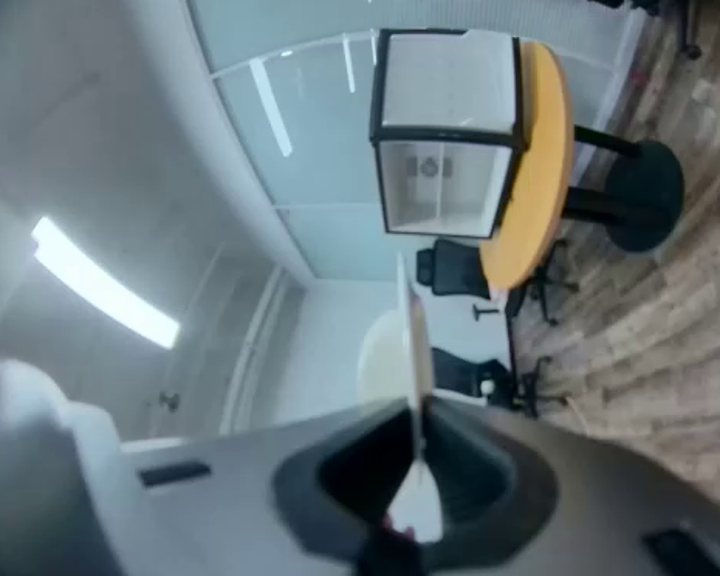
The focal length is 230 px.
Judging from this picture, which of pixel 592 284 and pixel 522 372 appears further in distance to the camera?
pixel 522 372

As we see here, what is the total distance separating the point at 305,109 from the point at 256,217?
3.872ft

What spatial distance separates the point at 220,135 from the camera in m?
1.432

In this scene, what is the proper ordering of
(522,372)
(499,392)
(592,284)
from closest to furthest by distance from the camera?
(592,284), (499,392), (522,372)

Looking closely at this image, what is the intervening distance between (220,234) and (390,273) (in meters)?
1.914

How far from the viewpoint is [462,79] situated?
480 millimetres

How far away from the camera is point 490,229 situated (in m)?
0.790

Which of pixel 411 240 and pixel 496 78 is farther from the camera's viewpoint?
pixel 411 240

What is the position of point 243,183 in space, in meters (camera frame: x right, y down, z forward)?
(-0.970, -0.828, 1.792)

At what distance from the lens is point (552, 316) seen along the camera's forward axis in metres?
1.349

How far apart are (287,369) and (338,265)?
1255mm

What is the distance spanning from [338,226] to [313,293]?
1154mm

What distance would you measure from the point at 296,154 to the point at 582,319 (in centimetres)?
213.9

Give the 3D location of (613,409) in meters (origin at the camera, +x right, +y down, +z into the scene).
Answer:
(1.199, 0.630, 0.636)

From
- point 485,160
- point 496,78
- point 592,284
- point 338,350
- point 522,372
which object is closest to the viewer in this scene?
point 496,78

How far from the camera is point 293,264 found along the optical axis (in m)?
2.677

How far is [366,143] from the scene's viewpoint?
129.3cm

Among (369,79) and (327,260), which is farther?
(327,260)

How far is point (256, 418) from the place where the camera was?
2330mm

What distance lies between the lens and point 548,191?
406 millimetres

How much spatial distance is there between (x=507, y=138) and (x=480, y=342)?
81.23 inches

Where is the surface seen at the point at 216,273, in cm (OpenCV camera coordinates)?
(-162.2, -15.8, 253.9)

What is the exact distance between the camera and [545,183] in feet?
1.371
